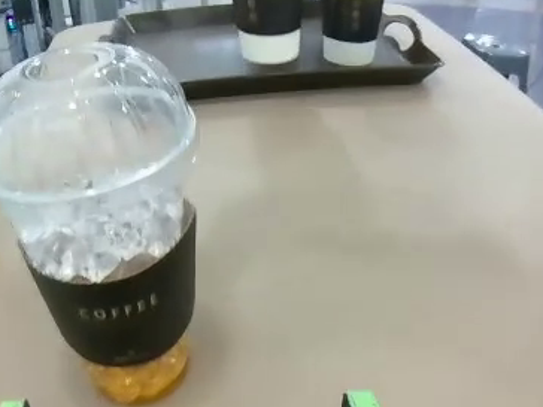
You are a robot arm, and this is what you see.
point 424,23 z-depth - 0.811 m
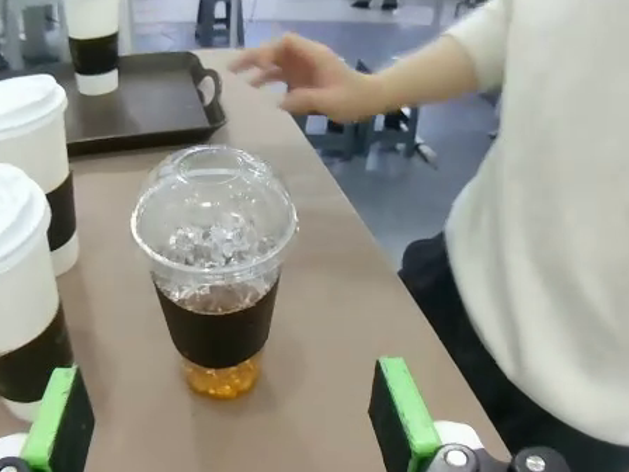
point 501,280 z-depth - 0.436 m
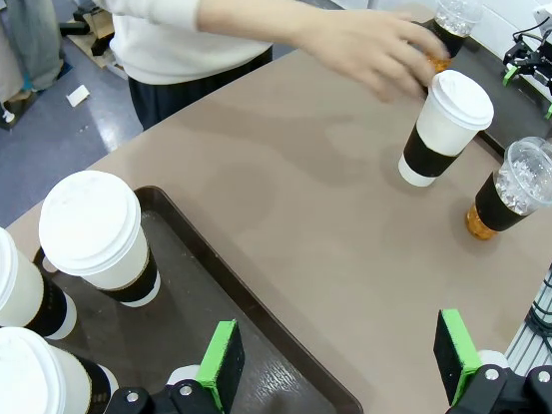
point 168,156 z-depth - 0.502 m
